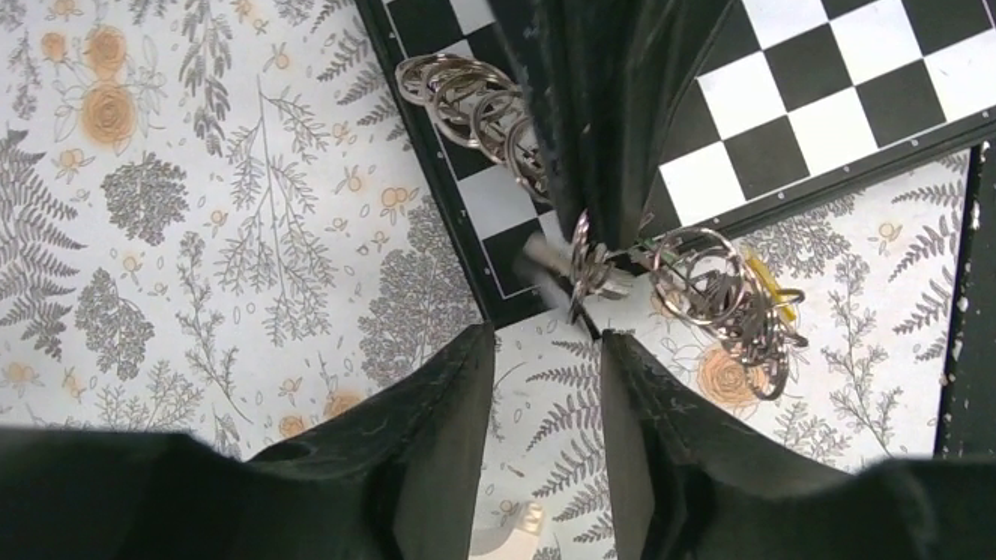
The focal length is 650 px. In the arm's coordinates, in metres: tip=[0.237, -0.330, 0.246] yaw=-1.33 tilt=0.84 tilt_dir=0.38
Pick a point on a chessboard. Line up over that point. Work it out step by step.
Chessboard: at (872, 68)
Going straight down, the gripper lands at: (605, 283)
Offset right in the image ~ 0.137 m
Offset up in the image ~ 0.115 m
Image right, in the arm's axes = (cos(yaw), sin(yaw)) = (cos(-1.33), sin(-1.33)) = (0.238, -0.971)
Image up, in the arm's axes = (-sin(yaw), cos(yaw)) = (0.971, 0.238)
Move = offset right * image right + offset up * image up = 0.137 * (0.238, -0.971) + 0.115 * (0.971, 0.238) = (0.144, -0.106) m
Target = tip + move = (0.237, -0.330) + (0.144, -0.106) = (0.381, -0.436) m
Distance to move = sqrt(0.144**2 + (-0.106)**2) = 0.179 m
Lined up to begin with (within 0.02 m)? 0.179 >= 0.02, so no
